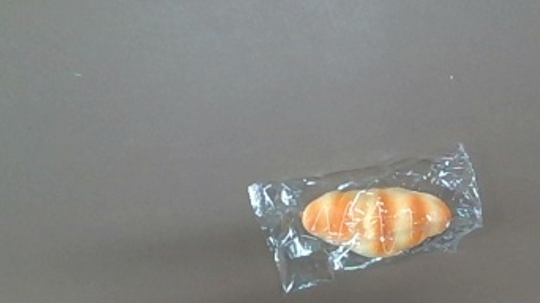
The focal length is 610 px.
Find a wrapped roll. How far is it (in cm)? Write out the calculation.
Pixel: (370, 218)
Endpoints: (302, 223), (449, 223)
Size in the image = 449 - 302 = 147 px
Real size ≈ 13.5 cm
Distance from the camera = focal length · real size / size in the image = 610 · 13.5 / 147 = 56.0 cm
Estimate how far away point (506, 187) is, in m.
0.577
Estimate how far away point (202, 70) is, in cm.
54.9
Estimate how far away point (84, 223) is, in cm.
57.4
